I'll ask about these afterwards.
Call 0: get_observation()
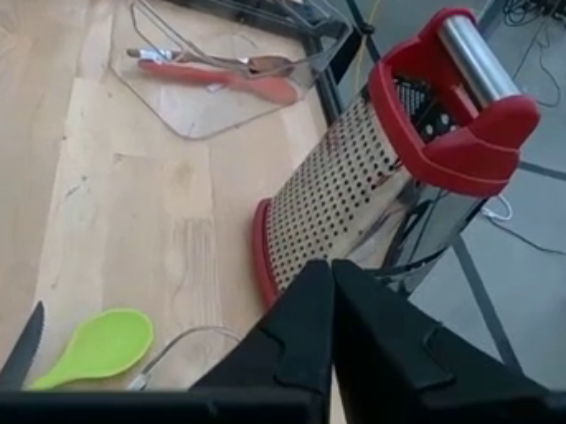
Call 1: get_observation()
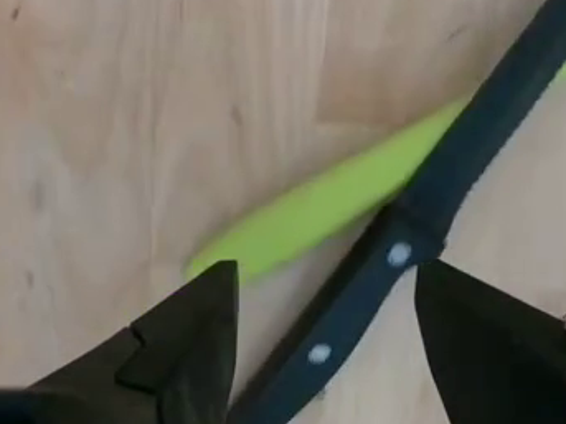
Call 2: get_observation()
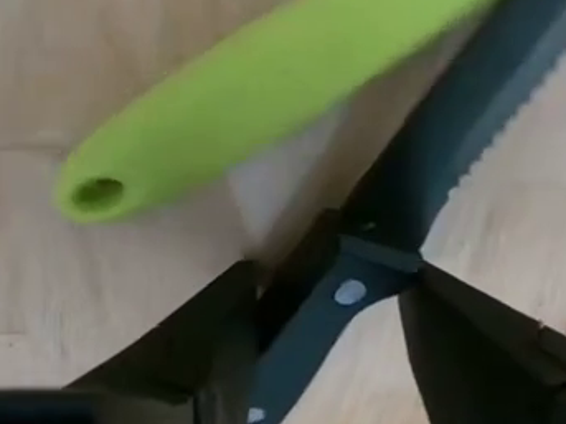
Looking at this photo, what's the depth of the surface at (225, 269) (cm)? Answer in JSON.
{"answer_cm": 10.1}
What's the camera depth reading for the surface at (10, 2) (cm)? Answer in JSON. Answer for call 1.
{"answer_cm": 13.5}
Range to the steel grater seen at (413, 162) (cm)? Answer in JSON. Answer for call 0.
{"answer_cm": 32.5}
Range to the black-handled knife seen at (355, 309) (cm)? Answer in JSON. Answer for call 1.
{"answer_cm": 15.7}
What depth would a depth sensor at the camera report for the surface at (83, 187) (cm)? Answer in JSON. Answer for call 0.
{"answer_cm": 45.6}
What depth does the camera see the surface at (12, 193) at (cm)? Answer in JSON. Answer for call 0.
{"answer_cm": 42.2}
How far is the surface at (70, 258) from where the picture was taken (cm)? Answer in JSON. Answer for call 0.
{"answer_cm": 40.8}
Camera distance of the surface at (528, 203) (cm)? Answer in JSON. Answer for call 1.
{"answer_cm": 16.7}
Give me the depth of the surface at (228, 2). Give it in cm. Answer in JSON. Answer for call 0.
{"answer_cm": 74.6}
